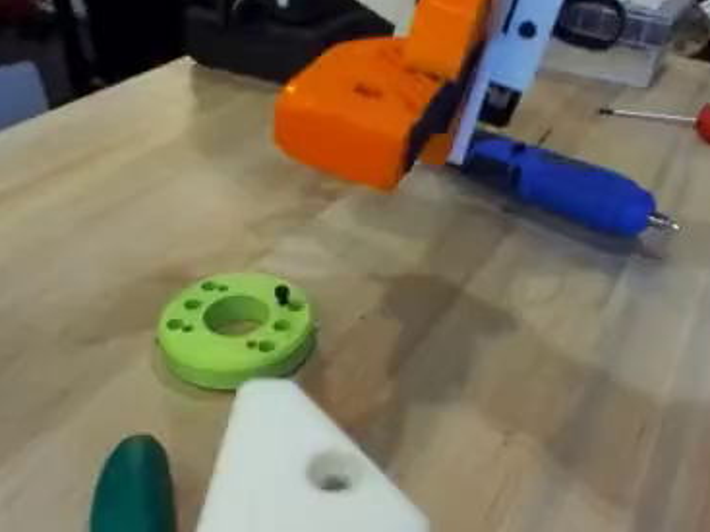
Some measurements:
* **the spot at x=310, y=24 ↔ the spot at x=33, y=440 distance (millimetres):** 507
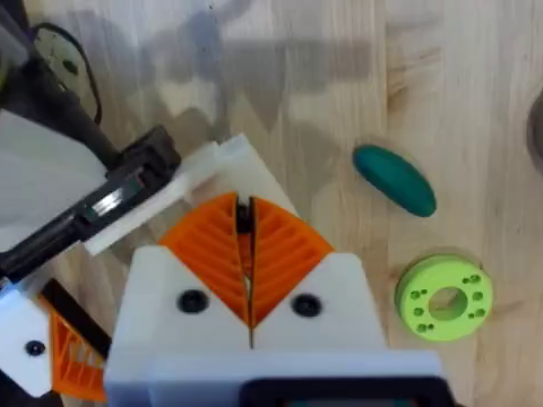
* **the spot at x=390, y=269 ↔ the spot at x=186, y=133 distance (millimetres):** 238
